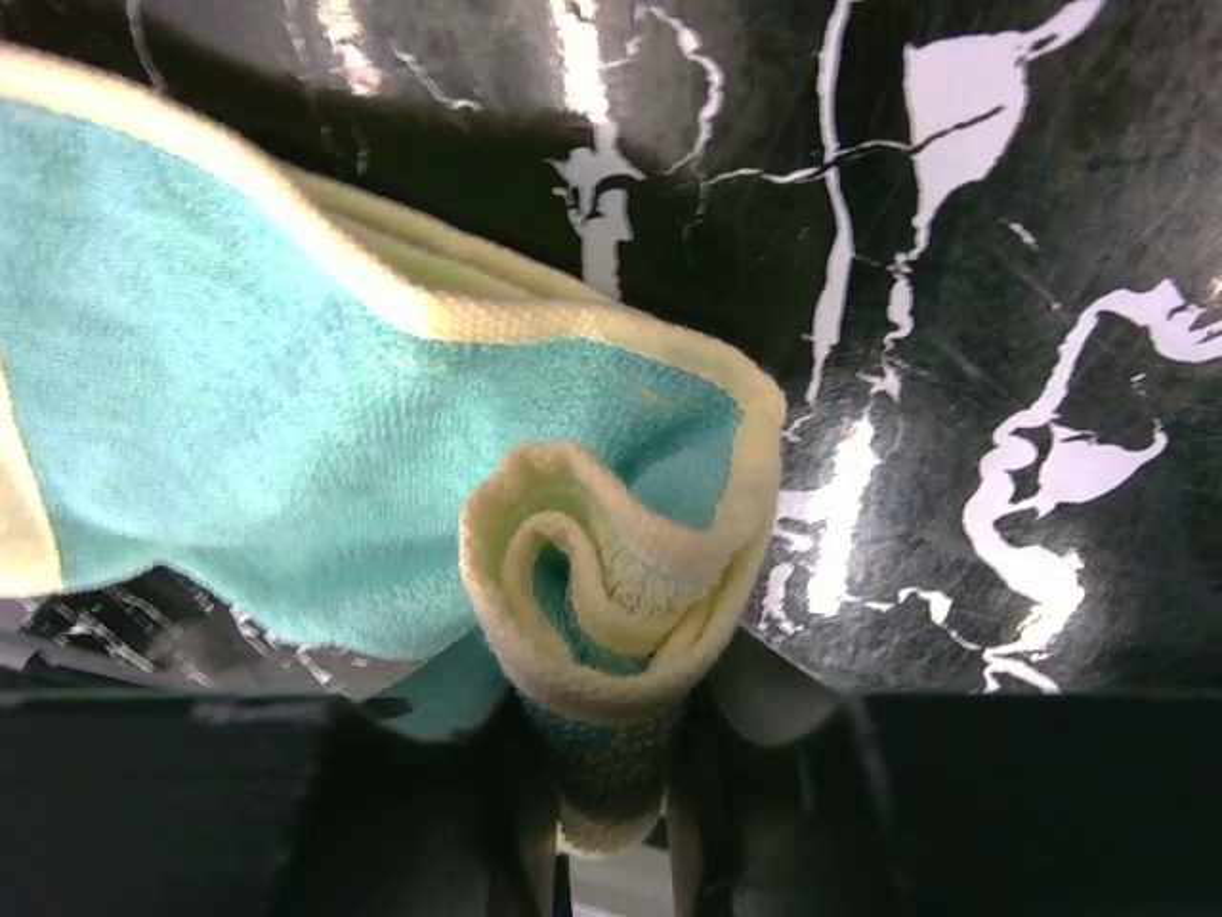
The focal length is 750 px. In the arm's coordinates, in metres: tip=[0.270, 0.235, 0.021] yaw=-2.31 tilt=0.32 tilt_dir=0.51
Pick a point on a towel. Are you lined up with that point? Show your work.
Towel: pixel (294, 392)
Spot straight below the gripper: (629, 515)
Error right in the picture ≈ -0.057 m
Error up in the picture ≈ 0.034 m
Picture right, in the arm's axes = (cos(yaw), sin(yaw)) = (cos(-2.31), sin(-2.31)) = (-0.674, -0.739)
Picture up, in the arm's axes = (-sin(yaw), cos(yaw)) = (0.739, -0.674)
Move = error right × picture right + error up × picture up = -0.057 × (-0.674, -0.739) + 0.034 × (0.739, -0.674) = (0.064, 0.019) m
New position = tip + move = (0.270, 0.235) + (0.064, 0.019) = (0.334, 0.254) m
Distance to move = √(0.064² + 0.019²) = 0.067 m
Lined up (within 0.02 m)? 0.067 ≥ 0.02, so no
